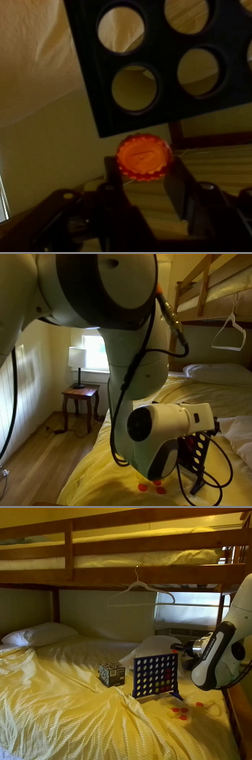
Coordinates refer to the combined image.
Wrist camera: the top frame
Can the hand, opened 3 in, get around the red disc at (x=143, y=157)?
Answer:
yes
